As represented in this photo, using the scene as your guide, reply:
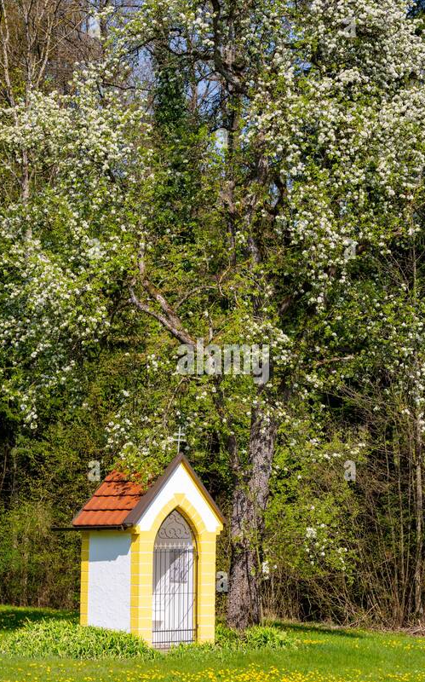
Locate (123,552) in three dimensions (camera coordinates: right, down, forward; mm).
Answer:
(-1612, 3848, 20577)

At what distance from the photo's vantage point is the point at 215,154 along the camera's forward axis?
75.4 ft

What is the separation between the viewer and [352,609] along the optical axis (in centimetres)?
2971

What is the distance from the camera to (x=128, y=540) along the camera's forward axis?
20510mm

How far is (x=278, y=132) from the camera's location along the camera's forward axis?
22103mm

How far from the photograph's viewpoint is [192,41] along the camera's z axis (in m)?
24.0

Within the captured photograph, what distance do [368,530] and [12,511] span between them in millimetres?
10119

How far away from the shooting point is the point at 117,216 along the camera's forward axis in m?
22.3

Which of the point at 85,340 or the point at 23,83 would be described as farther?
the point at 23,83

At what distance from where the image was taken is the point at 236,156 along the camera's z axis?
23.4 metres

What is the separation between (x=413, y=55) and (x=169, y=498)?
416 inches

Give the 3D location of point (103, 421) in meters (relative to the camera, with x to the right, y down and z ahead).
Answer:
(-2.80, 2.07, 29.29)

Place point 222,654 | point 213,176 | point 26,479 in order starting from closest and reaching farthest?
point 222,654, point 213,176, point 26,479

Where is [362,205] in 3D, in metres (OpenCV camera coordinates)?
(2.90, -2.60, 22.19)

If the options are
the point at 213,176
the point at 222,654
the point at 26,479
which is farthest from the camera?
the point at 26,479

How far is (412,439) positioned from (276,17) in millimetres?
11355

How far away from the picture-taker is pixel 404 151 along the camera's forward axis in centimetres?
2279

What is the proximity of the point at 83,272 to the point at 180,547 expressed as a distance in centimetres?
552

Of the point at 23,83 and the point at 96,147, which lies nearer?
the point at 96,147

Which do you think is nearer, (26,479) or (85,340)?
(85,340)

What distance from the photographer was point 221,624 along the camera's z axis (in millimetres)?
26052

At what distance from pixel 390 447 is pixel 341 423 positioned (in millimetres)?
1885

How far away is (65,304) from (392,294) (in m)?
8.01
